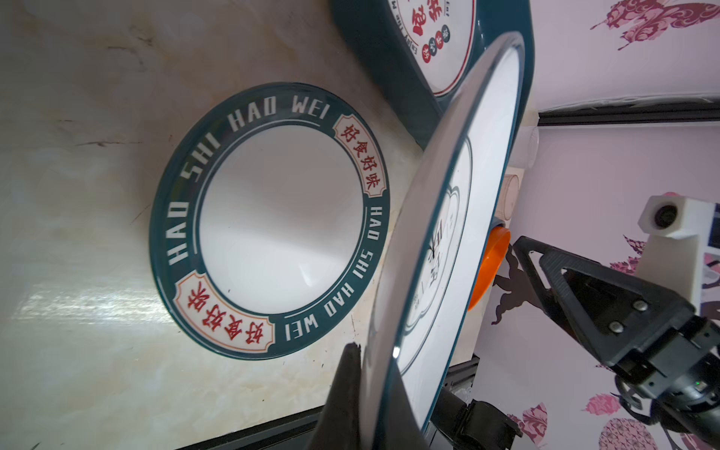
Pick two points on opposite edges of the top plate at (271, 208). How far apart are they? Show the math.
Physical span ≈ 18.7 cm
Edge pixels: (228, 355), (310, 86)
Span in pixels = sqrt((310 - 228)^2 + (355 - 86)^2) = 281 px
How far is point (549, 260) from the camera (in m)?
0.198
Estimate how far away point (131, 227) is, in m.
0.149
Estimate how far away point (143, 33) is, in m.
0.137
